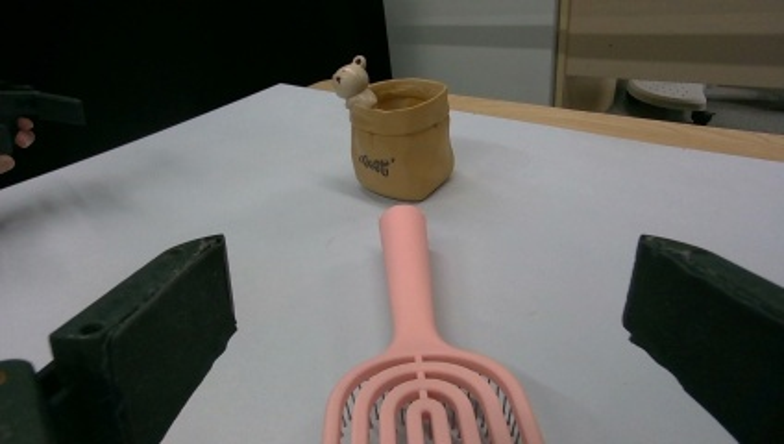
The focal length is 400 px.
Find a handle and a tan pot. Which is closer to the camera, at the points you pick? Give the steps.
Handle: at (402, 224), depth: about 23.7 cm
Tan pot: at (402, 147), depth: about 29.2 cm
Comparison: 23.7 < 29.2
Closer: handle
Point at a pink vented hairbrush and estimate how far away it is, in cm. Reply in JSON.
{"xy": [431, 393], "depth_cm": 15.0}
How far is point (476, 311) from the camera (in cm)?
21.8
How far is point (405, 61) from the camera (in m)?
1.587
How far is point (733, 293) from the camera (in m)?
0.064
